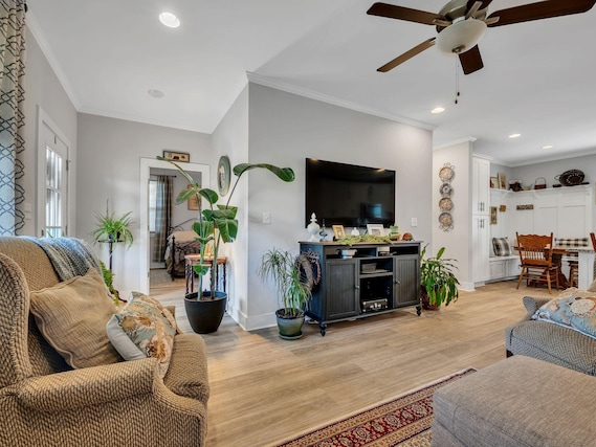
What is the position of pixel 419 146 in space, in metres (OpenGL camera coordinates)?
(1.82, 1.17, -4.44)

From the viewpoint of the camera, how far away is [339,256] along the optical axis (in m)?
3.14

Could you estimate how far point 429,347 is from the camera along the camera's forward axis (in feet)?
8.92

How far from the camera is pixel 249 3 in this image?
2.04m

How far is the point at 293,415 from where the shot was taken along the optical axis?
169 centimetres

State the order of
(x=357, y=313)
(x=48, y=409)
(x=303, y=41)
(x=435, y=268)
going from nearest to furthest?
(x=48, y=409) < (x=303, y=41) < (x=357, y=313) < (x=435, y=268)

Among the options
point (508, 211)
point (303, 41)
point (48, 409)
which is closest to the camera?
point (48, 409)

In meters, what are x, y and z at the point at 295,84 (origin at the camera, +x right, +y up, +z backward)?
(-0.03, 1.56, -3.23)

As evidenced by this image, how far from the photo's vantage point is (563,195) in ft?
20.8

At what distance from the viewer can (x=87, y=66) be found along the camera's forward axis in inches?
111

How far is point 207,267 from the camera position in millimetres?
2984

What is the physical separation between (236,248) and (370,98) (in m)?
2.46

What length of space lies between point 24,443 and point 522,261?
6.91m

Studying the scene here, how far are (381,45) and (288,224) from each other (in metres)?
1.92

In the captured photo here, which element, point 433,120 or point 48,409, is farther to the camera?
point 433,120

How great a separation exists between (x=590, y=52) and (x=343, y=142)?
91.9 inches

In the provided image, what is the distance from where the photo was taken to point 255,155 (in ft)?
10.1

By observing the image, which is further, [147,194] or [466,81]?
[147,194]

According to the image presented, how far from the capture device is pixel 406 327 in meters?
3.26

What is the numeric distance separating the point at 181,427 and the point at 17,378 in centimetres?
57

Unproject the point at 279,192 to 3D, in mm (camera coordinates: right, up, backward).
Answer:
(-219, 352, -3222)

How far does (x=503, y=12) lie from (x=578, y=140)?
209 inches

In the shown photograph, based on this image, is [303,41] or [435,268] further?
[435,268]
